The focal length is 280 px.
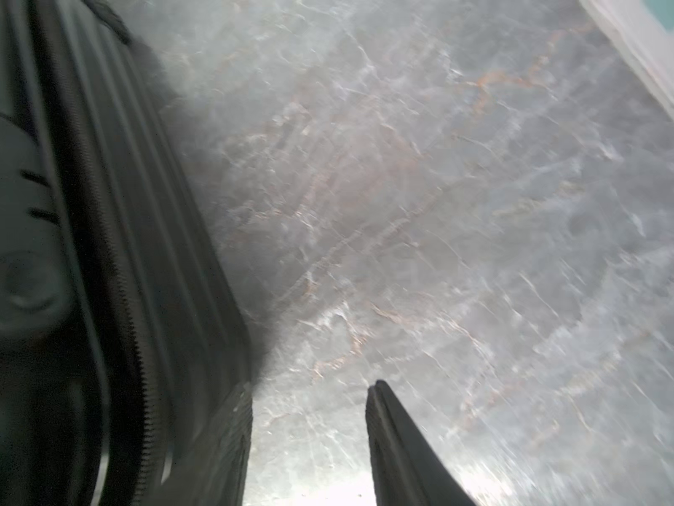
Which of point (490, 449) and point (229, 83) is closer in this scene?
point (490, 449)

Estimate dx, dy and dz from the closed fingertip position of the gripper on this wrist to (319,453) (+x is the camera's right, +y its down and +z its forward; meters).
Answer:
(-0.004, 0.072, 0.090)

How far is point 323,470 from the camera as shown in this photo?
0.601 ft

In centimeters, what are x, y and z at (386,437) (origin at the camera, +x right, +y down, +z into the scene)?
(1.2, 4.4, 7.5)

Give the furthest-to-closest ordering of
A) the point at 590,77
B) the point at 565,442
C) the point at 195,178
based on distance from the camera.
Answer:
the point at 195,178
the point at 590,77
the point at 565,442

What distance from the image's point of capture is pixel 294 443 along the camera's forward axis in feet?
0.621

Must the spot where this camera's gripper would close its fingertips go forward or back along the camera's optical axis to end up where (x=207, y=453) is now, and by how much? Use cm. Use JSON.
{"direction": "back", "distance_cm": 3.2}

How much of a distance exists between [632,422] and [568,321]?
1.97 inches

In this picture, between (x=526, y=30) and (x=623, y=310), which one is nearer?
(x=623, y=310)

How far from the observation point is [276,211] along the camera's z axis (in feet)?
0.719

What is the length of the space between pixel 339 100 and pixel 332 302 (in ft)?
0.483

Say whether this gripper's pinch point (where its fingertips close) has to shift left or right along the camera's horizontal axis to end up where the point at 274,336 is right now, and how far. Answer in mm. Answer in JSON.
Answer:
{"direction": "left", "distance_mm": 37}

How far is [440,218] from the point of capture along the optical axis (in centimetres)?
19.5

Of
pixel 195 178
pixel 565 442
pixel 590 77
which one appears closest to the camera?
pixel 565 442

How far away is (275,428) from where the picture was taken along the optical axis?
19.3 cm

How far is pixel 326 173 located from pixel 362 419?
16.1 cm

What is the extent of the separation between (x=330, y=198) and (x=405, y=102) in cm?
8.7

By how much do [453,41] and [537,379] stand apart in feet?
0.711

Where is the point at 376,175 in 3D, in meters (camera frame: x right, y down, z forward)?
(0.027, -0.053, 0.208)

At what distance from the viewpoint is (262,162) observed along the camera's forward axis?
229 millimetres

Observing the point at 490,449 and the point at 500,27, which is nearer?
the point at 490,449

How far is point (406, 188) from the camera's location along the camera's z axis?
20.3 centimetres

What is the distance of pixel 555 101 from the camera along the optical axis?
194mm

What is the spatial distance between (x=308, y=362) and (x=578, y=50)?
26.0 centimetres

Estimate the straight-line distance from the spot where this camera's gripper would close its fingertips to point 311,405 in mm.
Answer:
106

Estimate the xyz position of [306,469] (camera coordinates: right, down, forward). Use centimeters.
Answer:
(-2.1, 13.0, 18.5)

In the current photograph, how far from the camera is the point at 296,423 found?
0.191 meters
